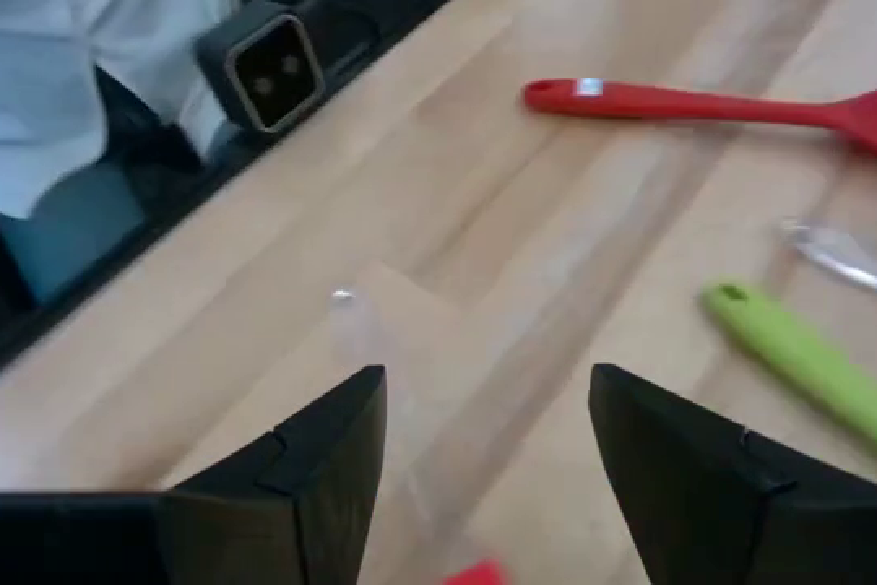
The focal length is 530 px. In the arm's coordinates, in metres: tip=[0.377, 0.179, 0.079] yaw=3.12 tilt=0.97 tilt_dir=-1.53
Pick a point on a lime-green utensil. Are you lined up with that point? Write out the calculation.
Lime-green utensil: pixel (775, 333)
Where the gripper would land, going straight down: (491, 485)
Error right in the image ≈ 0.103 m
Error up in the image ≈ 0.046 m
Image right, in the arm's axes = (cos(yaw), sin(yaw)) = (cos(3.12), sin(3.12)) = (-1.000, 0.022)
Image up, in the arm's axes = (-sin(yaw), cos(yaw)) = (-0.022, -1.000)
Move = error right · image right + error up · image up = 0.103 · (-1.000, 0.022) + 0.046 · (-0.022, -1.000) = (-0.104, -0.044) m
New position = tip + move = (0.377, 0.179) + (-0.104, -0.044) = (0.273, 0.135) m
Length of the move = √((-0.104)² + (-0.044)²) = 0.113 m
Lined up (within 0.02 m)? 0.113 ≥ 0.02, so no
